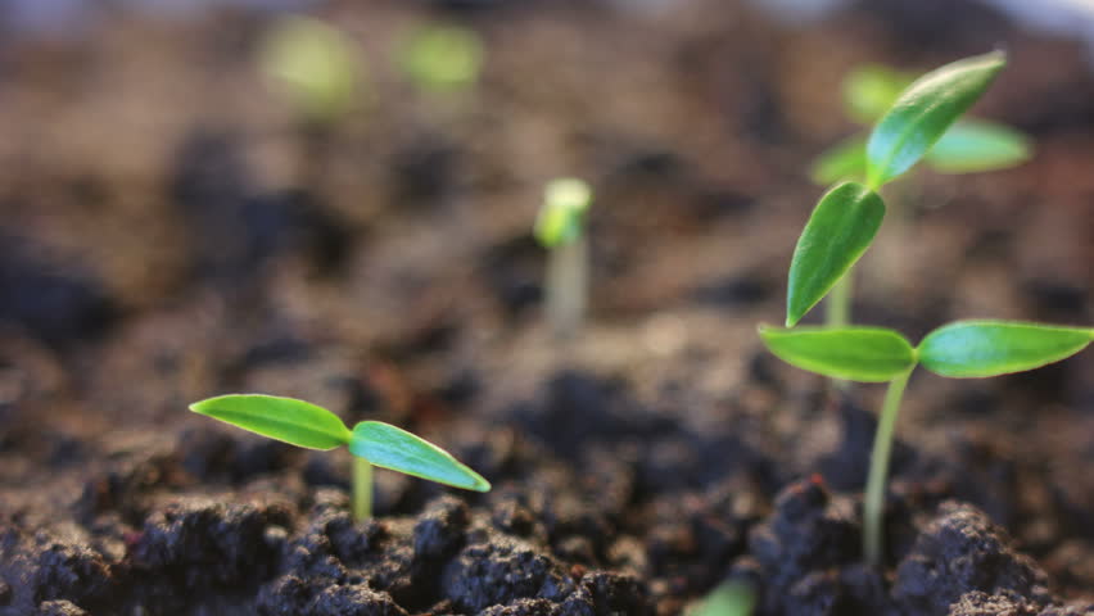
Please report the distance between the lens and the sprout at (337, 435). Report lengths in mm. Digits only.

111

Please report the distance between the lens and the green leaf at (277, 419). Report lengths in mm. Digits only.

110

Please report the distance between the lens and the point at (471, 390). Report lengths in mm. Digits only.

168

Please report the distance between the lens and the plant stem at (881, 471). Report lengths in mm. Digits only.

120

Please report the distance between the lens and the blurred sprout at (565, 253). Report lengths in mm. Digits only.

186

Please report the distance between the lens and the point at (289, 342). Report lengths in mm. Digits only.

168

